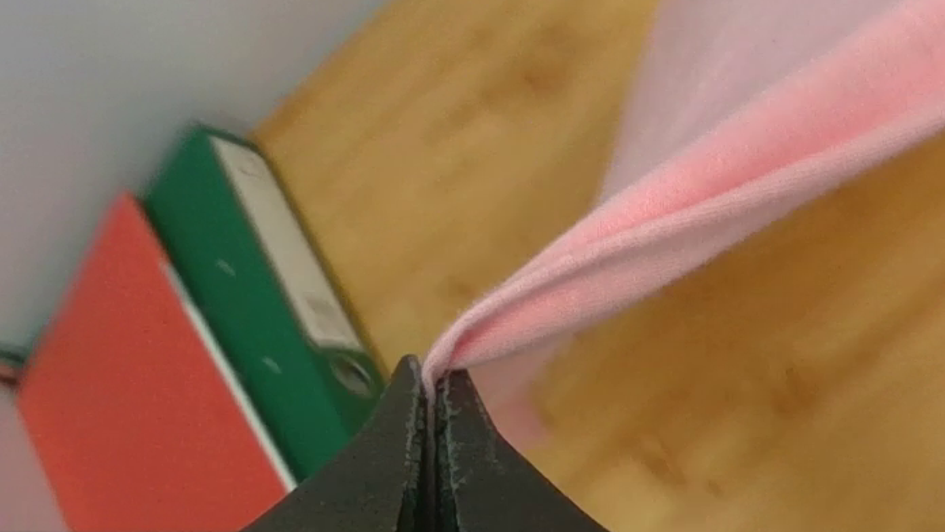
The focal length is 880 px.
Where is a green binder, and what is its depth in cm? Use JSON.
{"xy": [227, 225], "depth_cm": 62.3}
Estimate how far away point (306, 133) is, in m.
0.71
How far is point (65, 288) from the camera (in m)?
0.74
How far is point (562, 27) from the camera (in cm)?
63.2
